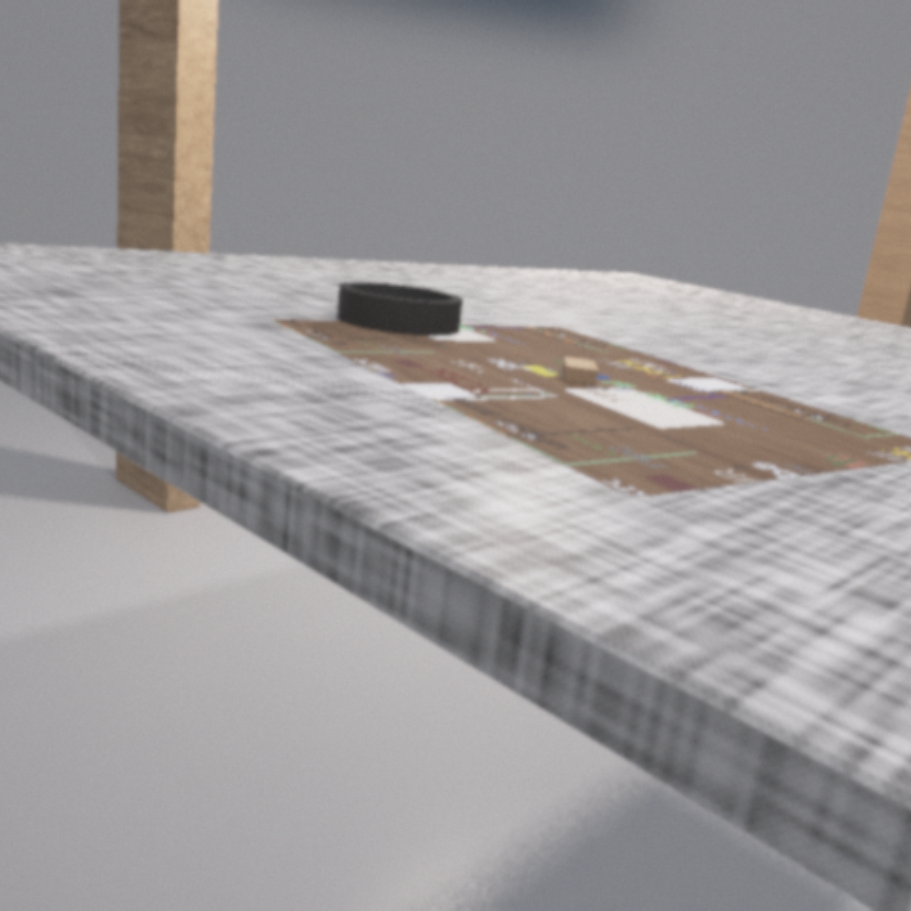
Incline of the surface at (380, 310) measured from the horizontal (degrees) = 90
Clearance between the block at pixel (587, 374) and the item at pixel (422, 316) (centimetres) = 11.4
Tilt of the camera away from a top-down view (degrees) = 73
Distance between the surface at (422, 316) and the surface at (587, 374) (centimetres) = 14.7
